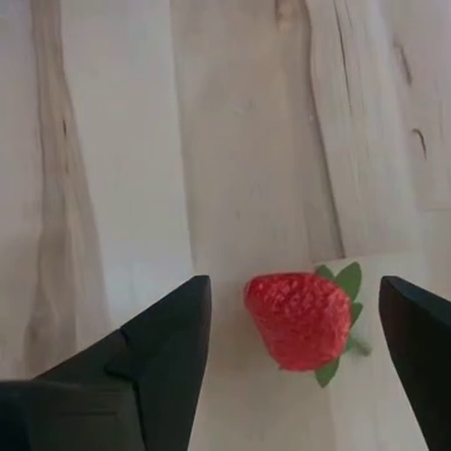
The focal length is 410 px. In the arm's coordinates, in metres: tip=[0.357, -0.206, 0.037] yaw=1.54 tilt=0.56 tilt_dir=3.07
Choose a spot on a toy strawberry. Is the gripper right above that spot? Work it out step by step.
Toy strawberry: pixel (300, 321)
Where the gripper would land: (301, 295)
Gap right in the picture ≈ 0.000 m
Gap up in the picture ≈ -0.008 m
Picture right, in the arm's axes = (cos(yaw), sin(yaw)) = (cos(1.54), sin(1.54)) = (0.031, 1.000)
Picture up, in the arm's axes = (-sin(yaw), cos(yaw)) = (-1.000, 0.031)
Move = gap right * picture right + gap up * picture up = 0.000 * (0.031, 1.000) + (-0.008) * (-1.000, 0.031) = (0.008, 0.000) m
Target = tip + move = (0.357, -0.206) + (0.008, 0.000) = (0.365, -0.206) m
Distance to move = sqrt(0.008^2 + 0.000^2) = 0.008 m
Lined up (within 0.02 m)? 0.008 < 0.02, so yes
